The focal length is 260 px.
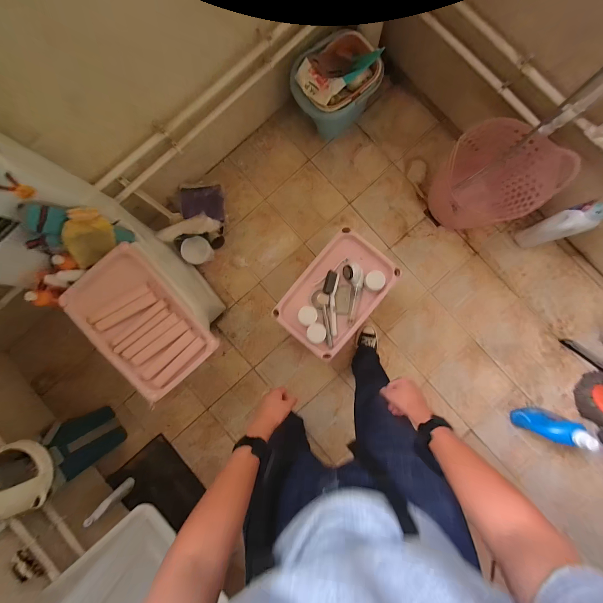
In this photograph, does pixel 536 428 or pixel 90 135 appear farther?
pixel 536 428

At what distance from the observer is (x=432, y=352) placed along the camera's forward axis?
1.248 metres

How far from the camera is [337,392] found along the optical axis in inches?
48.67

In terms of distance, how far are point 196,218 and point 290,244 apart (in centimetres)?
44.0

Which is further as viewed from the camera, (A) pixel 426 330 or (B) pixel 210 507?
(A) pixel 426 330

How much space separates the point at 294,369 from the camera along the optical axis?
127.6cm

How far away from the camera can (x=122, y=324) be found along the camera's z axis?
80.4cm

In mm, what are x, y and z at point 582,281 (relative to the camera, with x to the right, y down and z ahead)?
(1308, -91, 1207)

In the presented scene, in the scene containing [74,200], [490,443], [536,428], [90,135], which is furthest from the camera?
[490,443]

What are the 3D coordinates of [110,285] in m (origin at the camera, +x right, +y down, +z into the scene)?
(-0.615, -0.051, 0.836)

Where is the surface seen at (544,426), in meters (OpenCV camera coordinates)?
(1.004, 0.518, 1.072)

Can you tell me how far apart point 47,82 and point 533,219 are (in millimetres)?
1895

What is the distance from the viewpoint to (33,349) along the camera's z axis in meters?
1.207

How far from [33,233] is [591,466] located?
226.0 cm

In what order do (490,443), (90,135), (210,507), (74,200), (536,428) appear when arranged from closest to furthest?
(210,507), (74,200), (90,135), (536,428), (490,443)

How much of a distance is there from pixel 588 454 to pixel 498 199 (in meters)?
1.222

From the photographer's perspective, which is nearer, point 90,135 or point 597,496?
point 90,135

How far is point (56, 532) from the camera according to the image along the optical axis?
93.9cm

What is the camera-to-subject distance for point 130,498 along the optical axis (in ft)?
3.947

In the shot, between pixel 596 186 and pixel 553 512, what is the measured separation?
132.5 cm

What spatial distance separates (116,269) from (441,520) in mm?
1012

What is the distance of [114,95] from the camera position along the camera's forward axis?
1006 mm

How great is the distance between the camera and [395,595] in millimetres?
208
